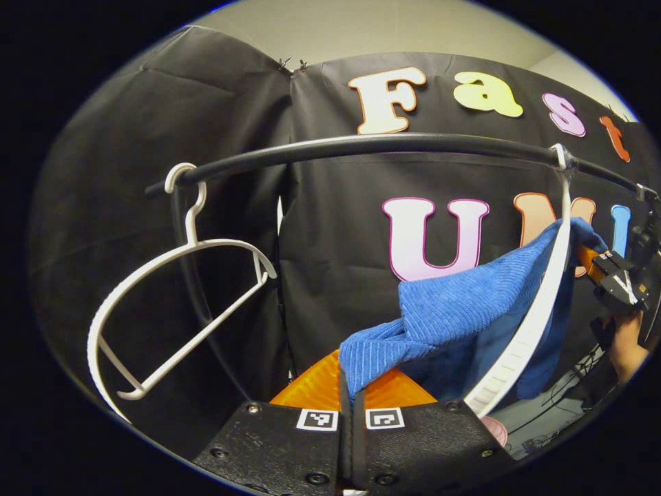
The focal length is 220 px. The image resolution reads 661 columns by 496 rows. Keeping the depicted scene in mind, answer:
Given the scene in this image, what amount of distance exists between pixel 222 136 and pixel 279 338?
73.7 centimetres

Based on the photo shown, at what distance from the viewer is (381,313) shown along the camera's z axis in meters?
0.641

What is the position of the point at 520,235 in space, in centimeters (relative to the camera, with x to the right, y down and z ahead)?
(52.0, -4.2, 44.1)

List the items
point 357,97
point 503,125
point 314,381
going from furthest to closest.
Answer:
point 357,97 > point 503,125 > point 314,381

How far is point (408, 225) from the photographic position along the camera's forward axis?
23.15 inches

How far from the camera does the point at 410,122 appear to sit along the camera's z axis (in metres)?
0.548

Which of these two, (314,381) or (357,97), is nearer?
(314,381)

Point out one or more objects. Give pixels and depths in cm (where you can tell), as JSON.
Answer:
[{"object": "empty white hanger", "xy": [179, 303]}, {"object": "black rail", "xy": [392, 143], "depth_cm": 13.0}, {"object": "blue ribbed garment", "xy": [461, 303]}]

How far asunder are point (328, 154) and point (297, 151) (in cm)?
2.3

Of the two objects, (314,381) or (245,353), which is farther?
(245,353)

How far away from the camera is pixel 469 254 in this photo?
525mm

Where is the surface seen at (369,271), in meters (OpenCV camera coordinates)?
(0.115, 0.078, 0.644)

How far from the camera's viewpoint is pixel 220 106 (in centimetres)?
38.6

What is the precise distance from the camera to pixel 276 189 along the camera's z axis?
64.9cm

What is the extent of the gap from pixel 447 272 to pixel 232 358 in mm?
706

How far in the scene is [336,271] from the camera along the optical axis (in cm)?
68.2

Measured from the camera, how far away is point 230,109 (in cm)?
41.9

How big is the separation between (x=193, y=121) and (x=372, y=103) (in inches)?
22.11
